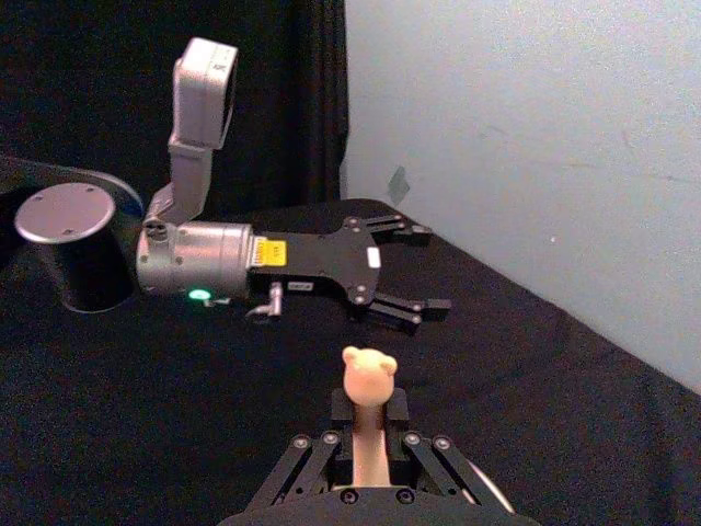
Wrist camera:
Q: How far is point 640,267 from me, looking through this camera?
A: The camera is 42.6 cm from point 640,267.
Q: Let me check the distance from point 379,114 to point 567,251.
A: My estimate is 44.4 cm.
Q: Checking: how far is point 217,290 from my camera right now?
A: Depth: 31.2 cm.
Q: Report the point-to-point distance between point 494,343 and point 161,262.
A: The distance is about 33.4 cm.
Q: I want to know how far point 640,267 is from point 323,457.
A: It comes to 42.9 cm.
